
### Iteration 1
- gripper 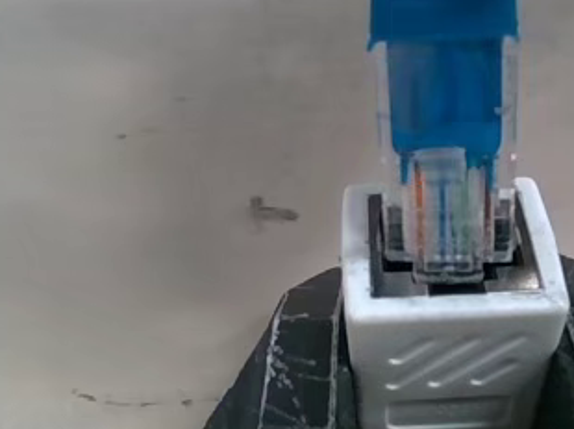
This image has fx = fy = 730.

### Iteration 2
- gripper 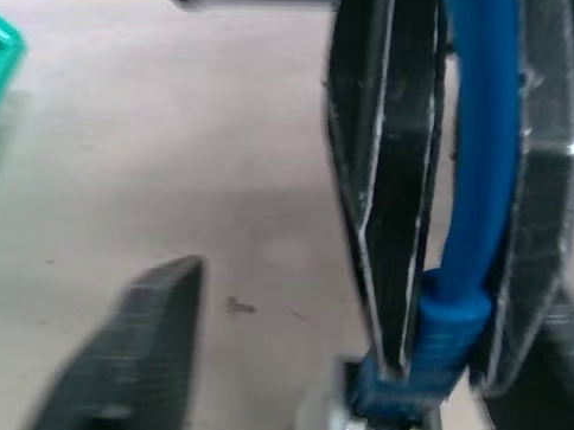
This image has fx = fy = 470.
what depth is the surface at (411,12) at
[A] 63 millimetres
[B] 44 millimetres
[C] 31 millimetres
[A] 63 millimetres

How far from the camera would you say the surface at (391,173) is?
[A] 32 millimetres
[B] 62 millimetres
[B] 62 millimetres

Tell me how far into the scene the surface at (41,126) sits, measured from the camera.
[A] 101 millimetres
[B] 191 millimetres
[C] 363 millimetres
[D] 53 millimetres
[B] 191 millimetres

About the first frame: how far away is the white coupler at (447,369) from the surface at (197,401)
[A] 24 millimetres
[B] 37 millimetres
[B] 37 millimetres

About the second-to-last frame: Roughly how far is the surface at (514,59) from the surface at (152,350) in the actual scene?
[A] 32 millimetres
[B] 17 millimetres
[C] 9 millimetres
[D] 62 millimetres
[D] 62 millimetres

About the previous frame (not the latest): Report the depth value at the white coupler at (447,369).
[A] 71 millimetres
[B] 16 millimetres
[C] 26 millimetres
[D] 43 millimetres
[A] 71 millimetres

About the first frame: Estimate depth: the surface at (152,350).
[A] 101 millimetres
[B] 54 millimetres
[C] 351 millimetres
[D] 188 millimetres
[A] 101 millimetres

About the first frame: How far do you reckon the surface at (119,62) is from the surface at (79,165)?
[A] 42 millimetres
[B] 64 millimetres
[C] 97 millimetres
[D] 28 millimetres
[D] 28 millimetres

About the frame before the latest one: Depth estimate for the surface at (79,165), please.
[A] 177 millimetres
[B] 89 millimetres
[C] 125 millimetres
[C] 125 millimetres

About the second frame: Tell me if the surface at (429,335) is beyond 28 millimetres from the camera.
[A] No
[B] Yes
[B] Yes

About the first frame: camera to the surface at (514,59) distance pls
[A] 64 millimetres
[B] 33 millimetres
[A] 64 millimetres

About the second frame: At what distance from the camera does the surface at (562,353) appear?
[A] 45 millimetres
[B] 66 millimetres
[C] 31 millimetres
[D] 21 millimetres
[B] 66 millimetres

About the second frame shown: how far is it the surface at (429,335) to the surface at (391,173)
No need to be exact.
22 millimetres.

